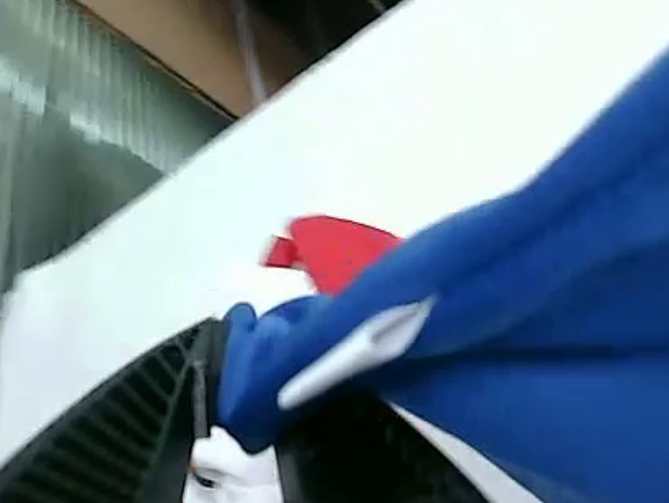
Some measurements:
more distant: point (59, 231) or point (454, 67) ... point (59, 231)
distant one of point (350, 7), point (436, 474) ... point (350, 7)
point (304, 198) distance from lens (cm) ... 53.8
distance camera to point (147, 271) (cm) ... 61.3
